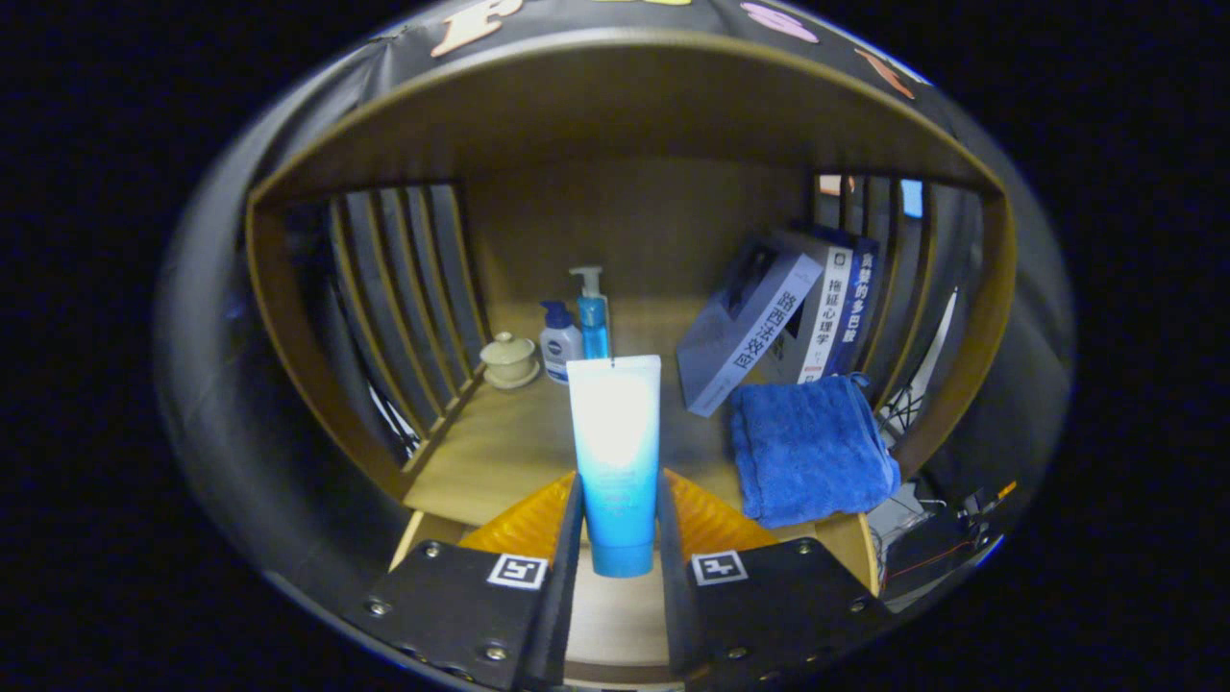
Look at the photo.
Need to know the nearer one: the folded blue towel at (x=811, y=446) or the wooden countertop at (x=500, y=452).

the folded blue towel

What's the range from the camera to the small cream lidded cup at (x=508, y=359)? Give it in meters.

0.426m

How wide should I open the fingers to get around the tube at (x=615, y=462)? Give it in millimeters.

36mm

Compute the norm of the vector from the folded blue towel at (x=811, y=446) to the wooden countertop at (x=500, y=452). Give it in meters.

0.344m

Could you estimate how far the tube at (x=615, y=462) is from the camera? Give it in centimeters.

12.7cm

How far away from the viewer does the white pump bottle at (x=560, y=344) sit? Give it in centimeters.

41.8cm

